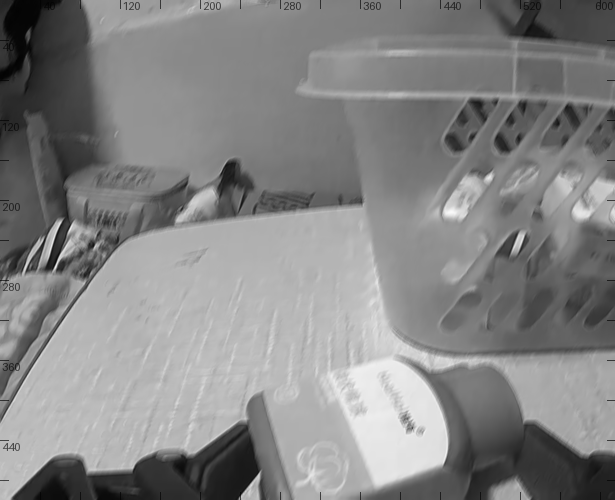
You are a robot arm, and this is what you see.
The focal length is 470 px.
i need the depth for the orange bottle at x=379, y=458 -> It's about 108 millimetres away.
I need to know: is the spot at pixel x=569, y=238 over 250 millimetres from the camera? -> nope
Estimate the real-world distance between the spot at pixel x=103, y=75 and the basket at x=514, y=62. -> About 1067 millimetres apart.
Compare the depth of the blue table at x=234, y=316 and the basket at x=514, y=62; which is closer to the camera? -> The basket, I think.
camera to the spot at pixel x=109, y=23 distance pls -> 921 millimetres or so.
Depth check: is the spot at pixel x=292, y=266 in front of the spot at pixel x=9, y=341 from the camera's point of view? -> yep
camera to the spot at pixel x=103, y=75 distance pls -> Around 973 millimetres.
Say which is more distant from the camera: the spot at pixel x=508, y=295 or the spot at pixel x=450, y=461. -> The spot at pixel x=508, y=295 is the more distant one.
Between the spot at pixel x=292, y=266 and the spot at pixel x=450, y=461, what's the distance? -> Best guess: 198 millimetres.
